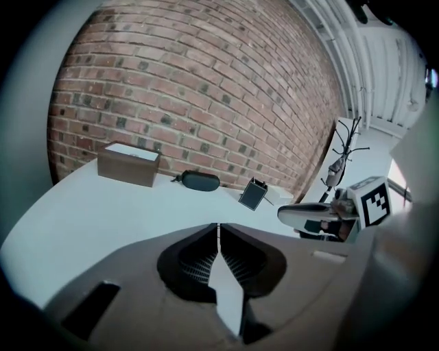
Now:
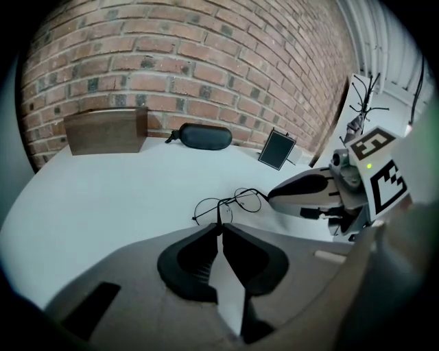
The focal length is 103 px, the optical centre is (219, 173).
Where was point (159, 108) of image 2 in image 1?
[169, 155]
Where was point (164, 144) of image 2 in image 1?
[170, 182]
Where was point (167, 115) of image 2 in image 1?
[174, 160]
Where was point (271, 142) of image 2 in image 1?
[249, 189]
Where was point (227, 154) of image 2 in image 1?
[215, 195]
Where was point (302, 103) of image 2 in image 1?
[285, 153]
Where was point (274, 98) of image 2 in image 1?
[258, 151]
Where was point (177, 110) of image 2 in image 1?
[182, 158]
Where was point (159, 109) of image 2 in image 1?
[169, 155]
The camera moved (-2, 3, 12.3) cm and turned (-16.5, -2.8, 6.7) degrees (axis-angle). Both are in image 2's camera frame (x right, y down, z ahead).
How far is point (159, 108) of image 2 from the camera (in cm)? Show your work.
Match in image 1: (169, 155)
Lens distortion: too large to triangulate
Depth ≈ 26.0 cm
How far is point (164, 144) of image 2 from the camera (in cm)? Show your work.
Match in image 1: (170, 182)
Lens distortion: too large to triangulate
Depth ≈ 27.7 cm
